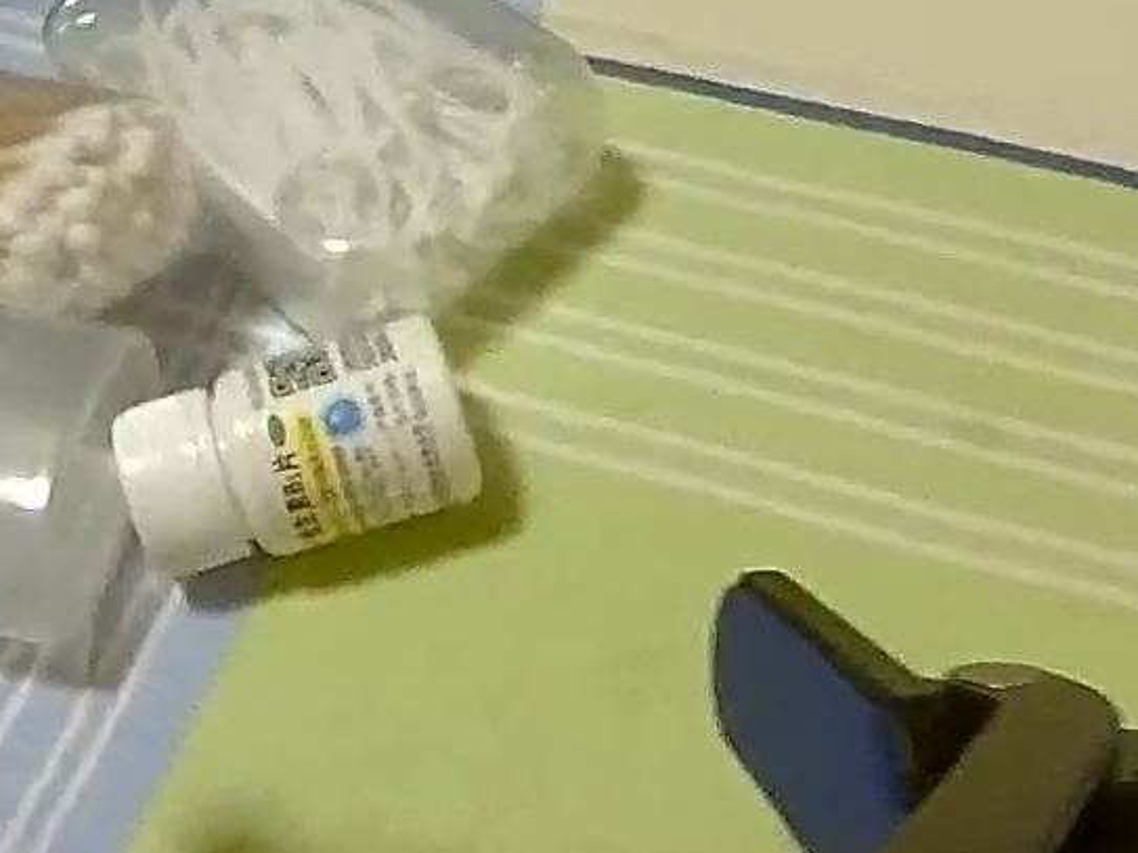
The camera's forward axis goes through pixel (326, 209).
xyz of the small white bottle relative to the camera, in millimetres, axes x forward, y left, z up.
(210, 2, -29)
